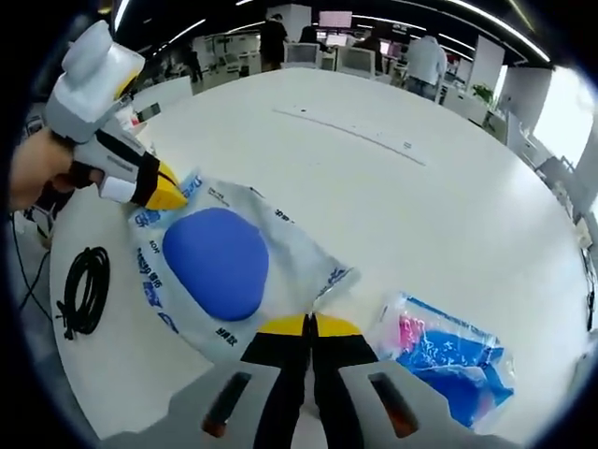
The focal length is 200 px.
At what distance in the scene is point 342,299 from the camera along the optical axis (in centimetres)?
13.0

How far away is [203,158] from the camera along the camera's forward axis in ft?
0.768

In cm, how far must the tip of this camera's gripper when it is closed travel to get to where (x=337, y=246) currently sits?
5.2

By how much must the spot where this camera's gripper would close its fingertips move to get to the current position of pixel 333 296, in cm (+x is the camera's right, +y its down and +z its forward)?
(0.7, -0.8, 0.4)

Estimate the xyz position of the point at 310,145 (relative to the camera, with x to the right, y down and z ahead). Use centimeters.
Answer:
(0.5, -11.1, 24.8)

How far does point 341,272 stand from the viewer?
0.141 meters

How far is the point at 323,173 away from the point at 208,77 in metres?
5.513

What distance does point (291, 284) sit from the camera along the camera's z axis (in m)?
0.131

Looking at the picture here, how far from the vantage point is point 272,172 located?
211 mm

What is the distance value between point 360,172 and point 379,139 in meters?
0.104

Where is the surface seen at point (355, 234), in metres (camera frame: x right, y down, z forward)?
(0.041, 0.005, 0.164)

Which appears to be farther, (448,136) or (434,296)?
(448,136)

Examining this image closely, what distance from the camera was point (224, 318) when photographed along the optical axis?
112 mm

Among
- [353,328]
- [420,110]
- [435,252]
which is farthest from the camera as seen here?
[420,110]

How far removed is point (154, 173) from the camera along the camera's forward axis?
132 mm

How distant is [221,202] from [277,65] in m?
3.513

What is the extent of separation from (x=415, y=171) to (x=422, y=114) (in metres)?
0.328

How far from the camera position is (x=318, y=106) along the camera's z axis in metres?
0.351

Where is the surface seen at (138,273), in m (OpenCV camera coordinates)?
(-0.153, 0.041, 0.128)

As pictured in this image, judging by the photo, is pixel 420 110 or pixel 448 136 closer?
pixel 448 136

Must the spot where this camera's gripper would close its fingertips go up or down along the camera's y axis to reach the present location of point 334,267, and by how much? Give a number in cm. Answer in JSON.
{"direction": "up", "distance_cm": 2.7}

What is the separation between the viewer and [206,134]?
11.13 inches

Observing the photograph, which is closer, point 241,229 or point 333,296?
point 333,296

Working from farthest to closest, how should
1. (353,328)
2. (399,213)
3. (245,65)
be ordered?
(245,65), (399,213), (353,328)

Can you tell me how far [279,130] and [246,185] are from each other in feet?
0.440

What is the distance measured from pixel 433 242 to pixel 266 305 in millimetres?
154

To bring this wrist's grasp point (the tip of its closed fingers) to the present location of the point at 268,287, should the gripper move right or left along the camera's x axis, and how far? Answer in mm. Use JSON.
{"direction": "left", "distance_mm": 37}
